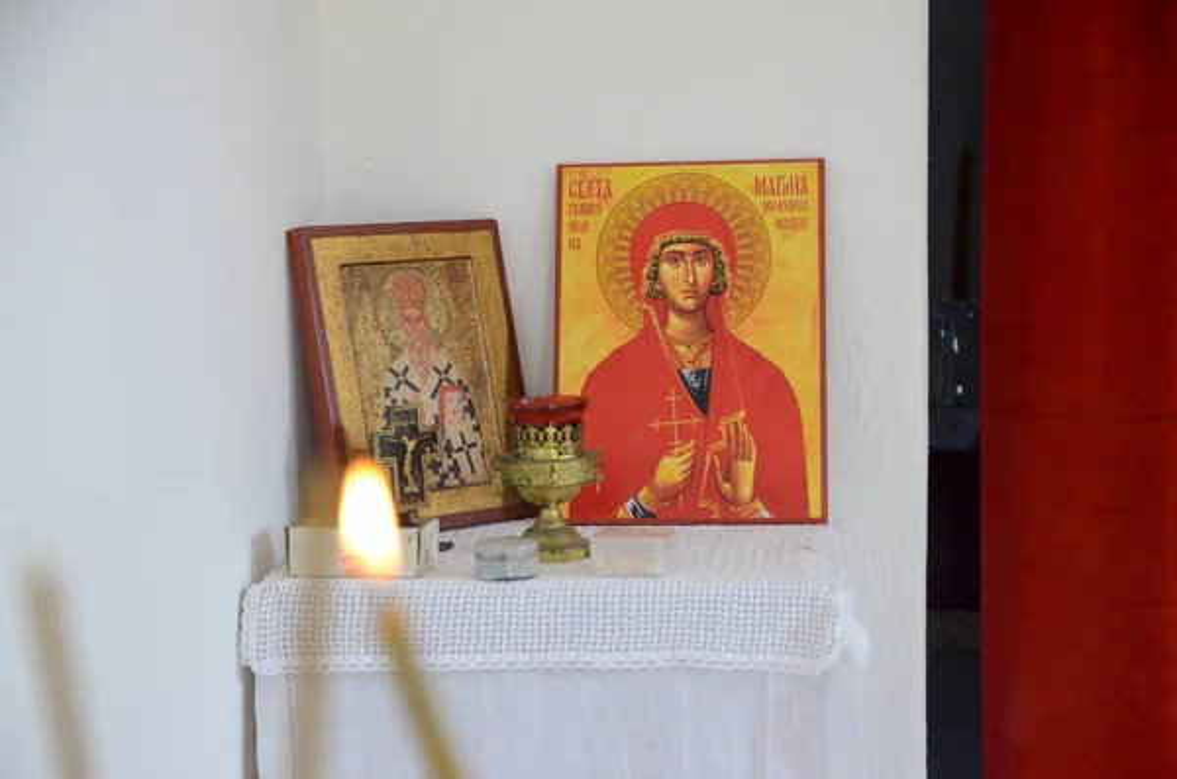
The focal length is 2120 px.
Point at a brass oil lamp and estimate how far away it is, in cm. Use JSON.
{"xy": [550, 469], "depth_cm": 163.6}
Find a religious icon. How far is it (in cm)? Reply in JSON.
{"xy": [697, 338], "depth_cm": 179.6}
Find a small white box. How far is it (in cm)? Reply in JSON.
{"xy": [336, 564], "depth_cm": 156.9}
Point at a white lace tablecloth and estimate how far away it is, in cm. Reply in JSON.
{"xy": [571, 613], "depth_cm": 155.4}
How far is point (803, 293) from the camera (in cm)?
178.8
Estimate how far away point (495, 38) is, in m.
1.82
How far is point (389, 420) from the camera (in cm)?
170.6
